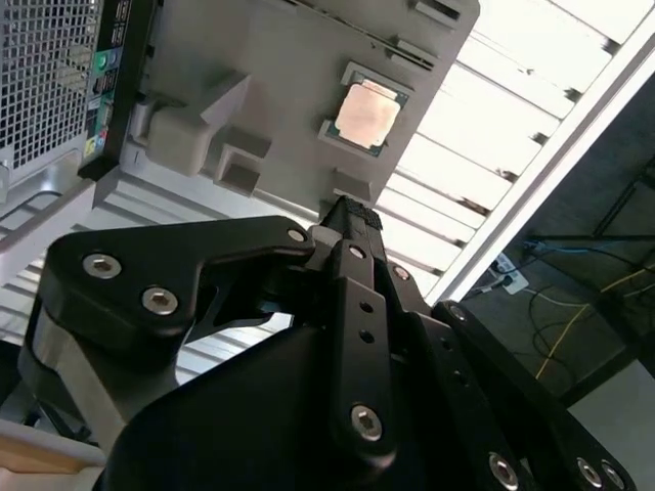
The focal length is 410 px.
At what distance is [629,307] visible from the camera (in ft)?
4.624

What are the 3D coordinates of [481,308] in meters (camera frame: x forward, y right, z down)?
(1.467, 0.564, 0.239)

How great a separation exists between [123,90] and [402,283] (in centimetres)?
30.2

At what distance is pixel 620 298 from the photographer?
4.548 ft

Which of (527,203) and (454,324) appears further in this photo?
(527,203)

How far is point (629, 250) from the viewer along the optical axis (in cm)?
127.6

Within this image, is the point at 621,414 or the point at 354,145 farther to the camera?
the point at 621,414

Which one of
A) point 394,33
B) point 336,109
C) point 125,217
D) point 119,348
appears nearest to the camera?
point 119,348

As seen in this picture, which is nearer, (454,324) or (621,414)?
(454,324)

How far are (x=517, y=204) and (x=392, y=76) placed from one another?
170mm

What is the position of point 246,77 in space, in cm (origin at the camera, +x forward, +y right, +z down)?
(31.6, -6.3, -13.0)

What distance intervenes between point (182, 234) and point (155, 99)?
29.0 cm

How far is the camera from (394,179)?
0.370 meters

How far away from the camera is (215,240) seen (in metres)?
0.096

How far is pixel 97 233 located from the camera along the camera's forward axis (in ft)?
0.265

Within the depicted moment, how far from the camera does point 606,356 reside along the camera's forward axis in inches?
61.77

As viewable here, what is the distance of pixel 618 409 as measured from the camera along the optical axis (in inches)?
60.08

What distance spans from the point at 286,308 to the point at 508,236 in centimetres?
34.0

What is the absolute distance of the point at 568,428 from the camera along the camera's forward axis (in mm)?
93

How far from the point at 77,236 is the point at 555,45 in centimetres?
35.5

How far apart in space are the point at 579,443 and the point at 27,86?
28.8 cm

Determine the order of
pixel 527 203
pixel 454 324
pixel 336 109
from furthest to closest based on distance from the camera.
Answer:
1. pixel 527 203
2. pixel 336 109
3. pixel 454 324

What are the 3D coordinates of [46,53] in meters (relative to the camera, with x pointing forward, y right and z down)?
(0.223, -0.156, -0.105)
